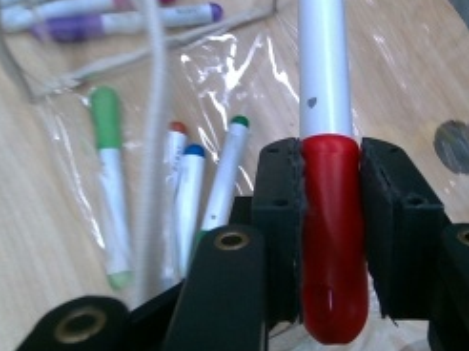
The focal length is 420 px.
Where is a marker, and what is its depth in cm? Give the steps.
Location: (105, 115)
Edge pixels: (103, 88), (118, 289)
Apparent size = √((118 − 103)² + (289 − 88)²) = 202 px
Actual size ≈ 13.7 cm
Depth = focal length × actual size / apparent size = 420 × 13.7 / 202 = 28.5 cm
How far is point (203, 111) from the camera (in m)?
0.312
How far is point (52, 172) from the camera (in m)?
0.272
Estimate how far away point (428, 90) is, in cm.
37.0
